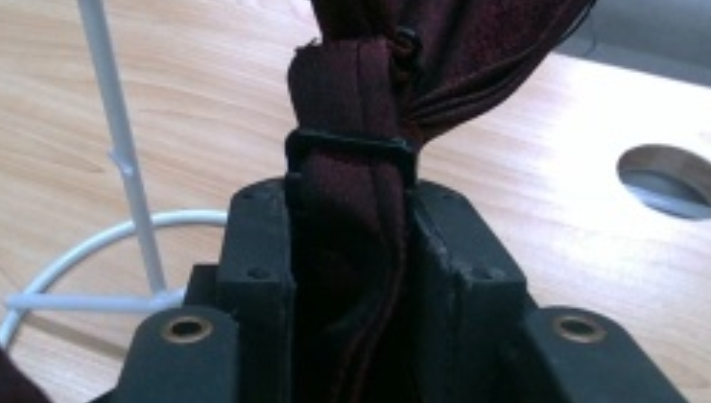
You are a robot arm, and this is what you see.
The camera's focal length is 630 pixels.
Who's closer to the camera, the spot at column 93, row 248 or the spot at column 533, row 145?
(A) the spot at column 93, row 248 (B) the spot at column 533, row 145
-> A
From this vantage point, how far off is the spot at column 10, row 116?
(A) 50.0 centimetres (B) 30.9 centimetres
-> B
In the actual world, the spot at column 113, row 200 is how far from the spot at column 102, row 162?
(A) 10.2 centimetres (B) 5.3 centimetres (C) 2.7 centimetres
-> C
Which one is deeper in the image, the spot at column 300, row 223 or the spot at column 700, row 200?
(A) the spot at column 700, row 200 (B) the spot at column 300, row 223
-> A
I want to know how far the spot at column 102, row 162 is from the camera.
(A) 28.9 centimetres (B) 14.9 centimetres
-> A
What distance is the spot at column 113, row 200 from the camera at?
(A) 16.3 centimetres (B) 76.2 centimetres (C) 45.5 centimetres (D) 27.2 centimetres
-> D
